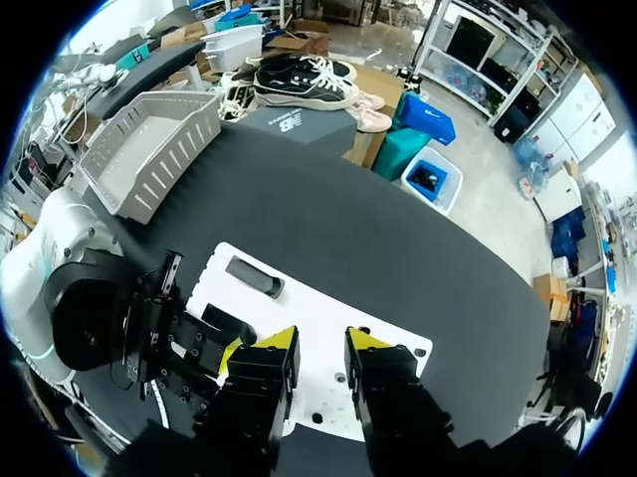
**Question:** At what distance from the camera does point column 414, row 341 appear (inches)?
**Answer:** Roughly 8.8 in.

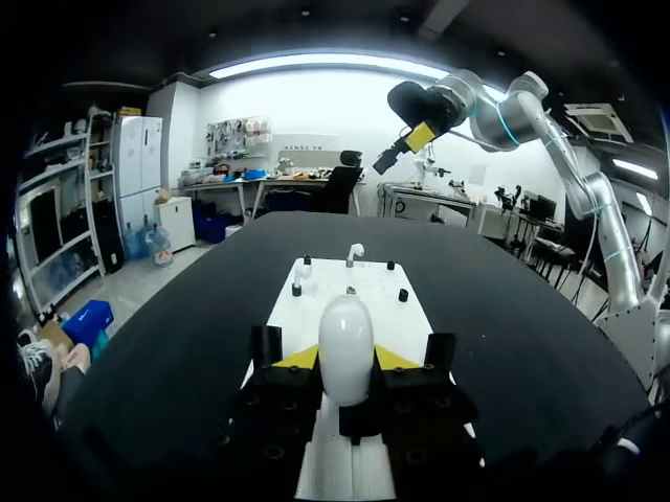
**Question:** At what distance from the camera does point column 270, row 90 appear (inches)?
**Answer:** Roughly 93.7 in.

